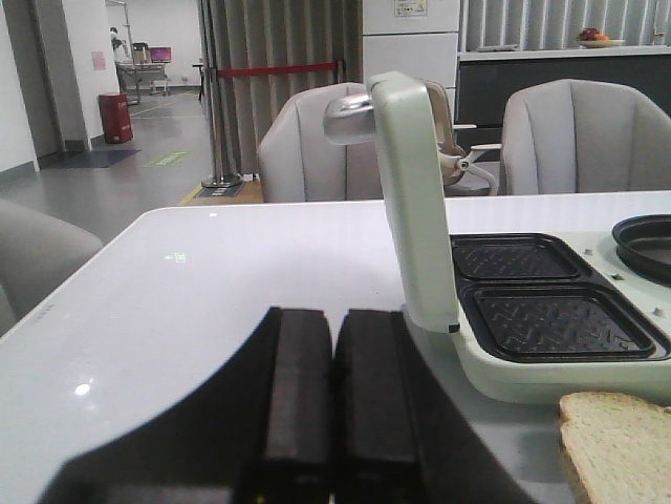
Please determine whether the point at <574, 247> is closer to the camera than the point at <4, 267>. Yes or no?
=> Yes
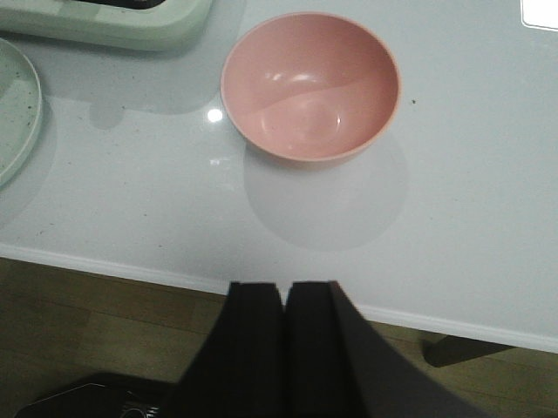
Please determine whether the point at <389, 153> is closer to the camera than the point at <143, 312>. Yes or no?
=> Yes
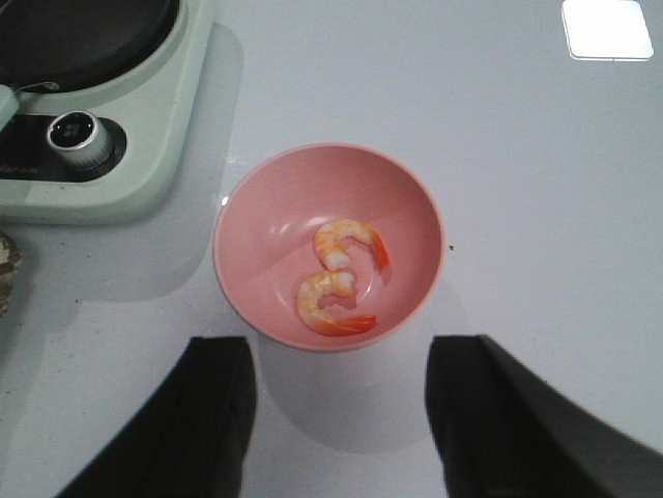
Please determine whether the point at <584, 347> is closer to the camera than the point at <233, 462>. Yes or no?
=> No
